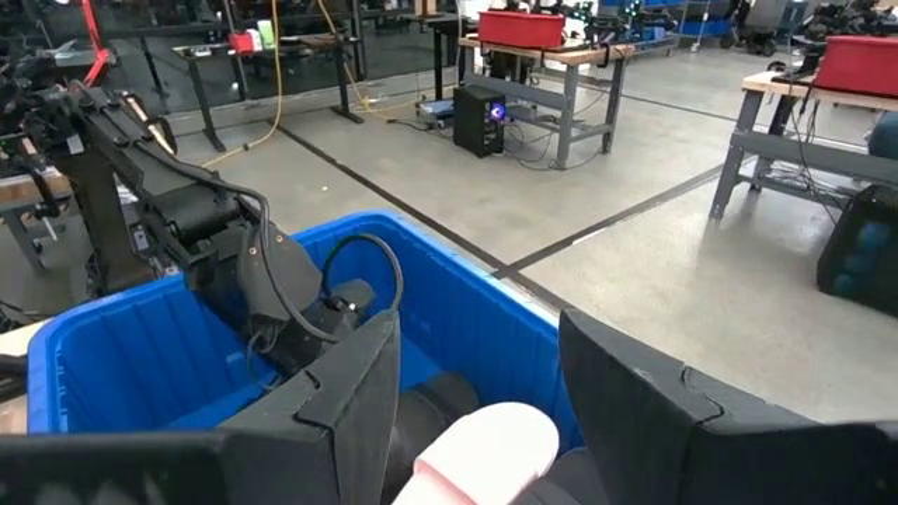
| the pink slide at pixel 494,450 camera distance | 438mm |
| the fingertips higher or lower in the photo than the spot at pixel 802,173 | lower |
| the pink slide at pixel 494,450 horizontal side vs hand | right |
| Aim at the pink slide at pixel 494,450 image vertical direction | down |
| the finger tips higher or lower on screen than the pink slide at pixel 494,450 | higher |
